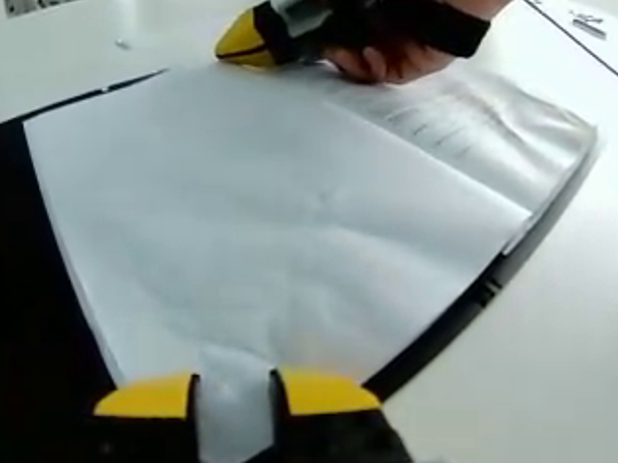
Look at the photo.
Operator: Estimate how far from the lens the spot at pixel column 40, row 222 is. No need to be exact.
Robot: 18 centimeters.
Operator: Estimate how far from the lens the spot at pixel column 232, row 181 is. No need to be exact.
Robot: 20 centimeters.
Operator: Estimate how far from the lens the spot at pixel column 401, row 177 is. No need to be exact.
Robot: 21 centimeters.
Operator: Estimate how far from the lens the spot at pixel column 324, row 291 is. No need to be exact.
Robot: 15 centimeters.
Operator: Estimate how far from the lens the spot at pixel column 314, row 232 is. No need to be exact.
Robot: 18 centimeters.
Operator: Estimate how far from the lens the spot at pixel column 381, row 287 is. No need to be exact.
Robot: 16 centimeters.
